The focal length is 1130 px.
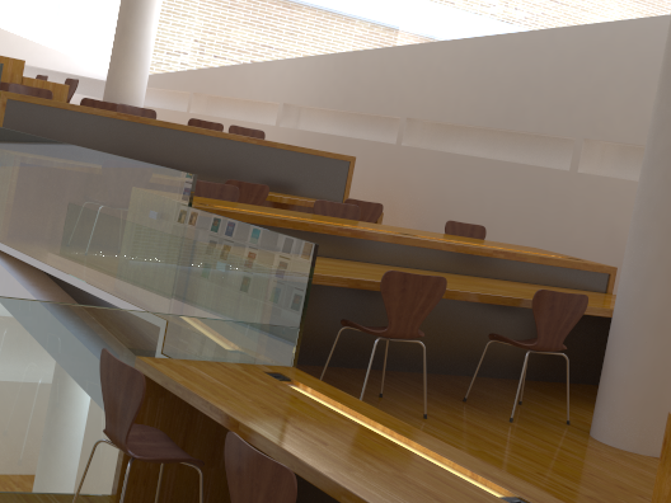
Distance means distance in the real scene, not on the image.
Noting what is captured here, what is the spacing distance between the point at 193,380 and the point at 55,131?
4.43m

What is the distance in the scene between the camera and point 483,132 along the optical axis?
991 centimetres

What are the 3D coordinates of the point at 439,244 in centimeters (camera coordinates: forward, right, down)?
(673, 61, -4)

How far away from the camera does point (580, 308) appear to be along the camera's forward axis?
19.7ft

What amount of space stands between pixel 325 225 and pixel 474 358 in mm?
1396

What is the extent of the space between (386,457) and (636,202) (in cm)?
266

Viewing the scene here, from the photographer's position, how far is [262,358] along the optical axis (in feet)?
16.0

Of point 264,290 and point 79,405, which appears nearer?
point 79,405

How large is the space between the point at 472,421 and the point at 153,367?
1952 millimetres

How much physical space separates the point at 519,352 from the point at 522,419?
1.23 meters

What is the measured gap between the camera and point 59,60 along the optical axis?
601 inches

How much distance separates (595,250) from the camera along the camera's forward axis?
848cm

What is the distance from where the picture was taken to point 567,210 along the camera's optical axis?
874 cm

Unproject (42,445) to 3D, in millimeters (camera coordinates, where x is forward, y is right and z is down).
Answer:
(4456, -1161, 768)

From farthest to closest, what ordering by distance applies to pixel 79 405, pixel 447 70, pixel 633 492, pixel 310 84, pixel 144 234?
pixel 310 84 → pixel 447 70 → pixel 144 234 → pixel 633 492 → pixel 79 405

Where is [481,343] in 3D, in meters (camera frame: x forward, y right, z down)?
(6.99, 0.88, 0.55)

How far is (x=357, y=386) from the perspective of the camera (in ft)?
19.6

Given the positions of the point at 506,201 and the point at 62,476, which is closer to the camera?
the point at 62,476

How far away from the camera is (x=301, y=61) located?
39.5ft

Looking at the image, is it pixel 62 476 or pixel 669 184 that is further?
pixel 669 184

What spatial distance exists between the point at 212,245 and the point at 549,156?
14.6 ft

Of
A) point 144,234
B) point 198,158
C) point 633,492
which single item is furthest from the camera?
point 198,158

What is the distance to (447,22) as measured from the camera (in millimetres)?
10300
